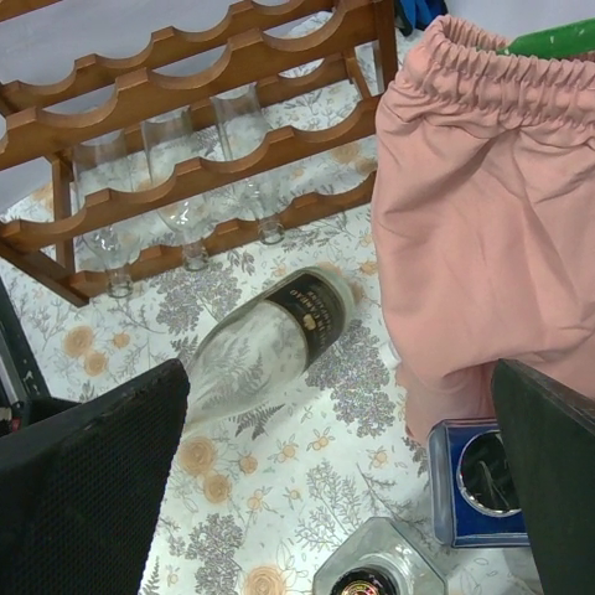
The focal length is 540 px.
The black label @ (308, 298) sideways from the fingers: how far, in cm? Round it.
4 centimeters left
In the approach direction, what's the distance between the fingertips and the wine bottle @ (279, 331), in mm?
About 242 millimeters
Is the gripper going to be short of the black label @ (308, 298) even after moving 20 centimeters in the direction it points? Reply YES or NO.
YES
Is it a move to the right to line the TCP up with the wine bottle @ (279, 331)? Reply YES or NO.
NO
